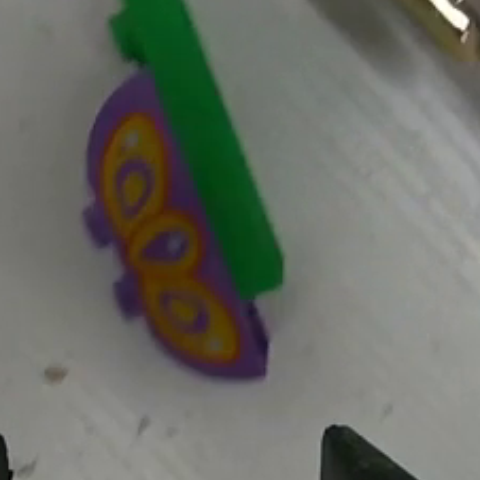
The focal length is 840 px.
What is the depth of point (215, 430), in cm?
20.4
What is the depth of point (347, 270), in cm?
19.2
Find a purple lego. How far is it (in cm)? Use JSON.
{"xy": [143, 211], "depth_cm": 16.0}
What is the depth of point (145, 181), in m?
0.16
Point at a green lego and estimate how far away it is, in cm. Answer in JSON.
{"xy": [153, 26], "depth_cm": 15.5}
